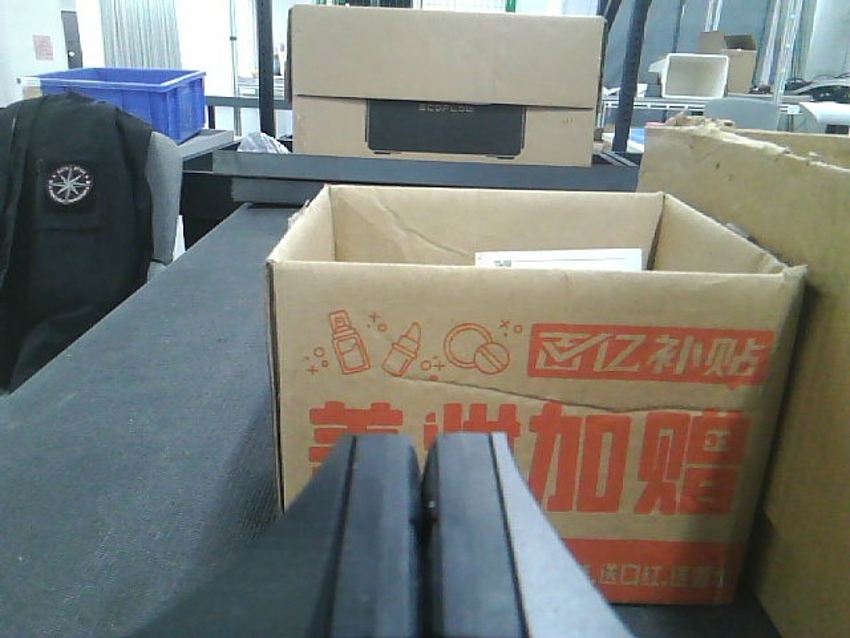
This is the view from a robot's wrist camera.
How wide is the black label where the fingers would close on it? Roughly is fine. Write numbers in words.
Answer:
Eighty millimetres
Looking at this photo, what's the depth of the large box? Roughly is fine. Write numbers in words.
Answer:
Two hundred sixty-seven millimetres
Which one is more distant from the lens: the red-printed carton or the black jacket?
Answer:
The black jacket
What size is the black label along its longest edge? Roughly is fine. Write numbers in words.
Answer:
Two hundred fifty-seven millimetres
